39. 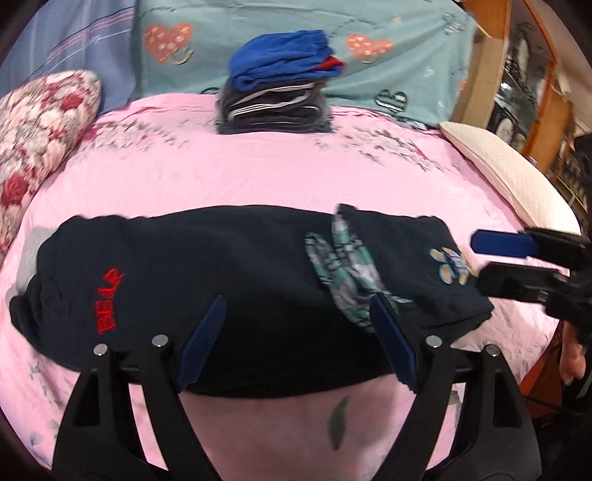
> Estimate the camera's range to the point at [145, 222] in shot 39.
6.7 inches
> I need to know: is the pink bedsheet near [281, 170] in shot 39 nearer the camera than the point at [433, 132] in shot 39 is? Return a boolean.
true
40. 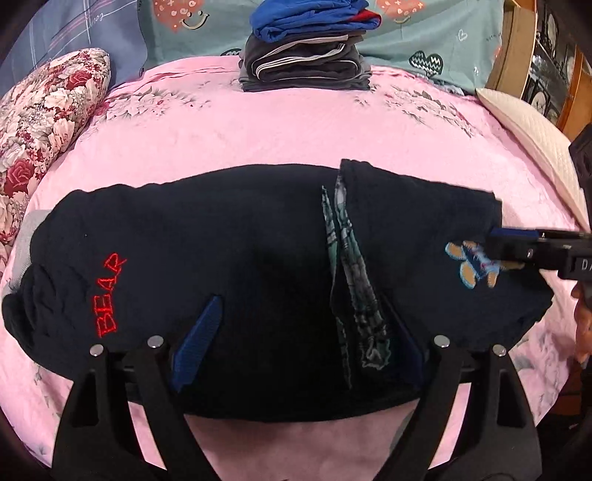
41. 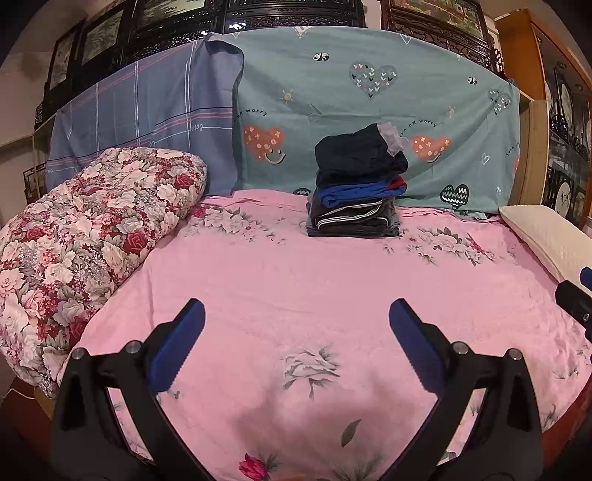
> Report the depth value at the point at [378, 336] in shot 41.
11.9 inches
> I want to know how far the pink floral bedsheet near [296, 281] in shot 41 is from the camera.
16.9 inches
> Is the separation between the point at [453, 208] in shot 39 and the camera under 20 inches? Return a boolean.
true
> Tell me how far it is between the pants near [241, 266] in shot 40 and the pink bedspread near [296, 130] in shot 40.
8.0 inches
